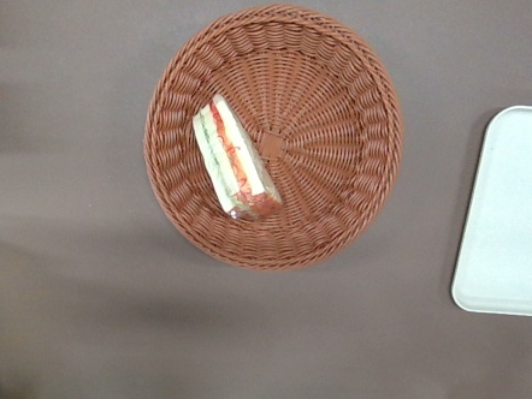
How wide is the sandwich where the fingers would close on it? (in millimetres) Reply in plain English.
58 millimeters or so.
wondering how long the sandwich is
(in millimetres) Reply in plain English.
142 millimeters end to end.
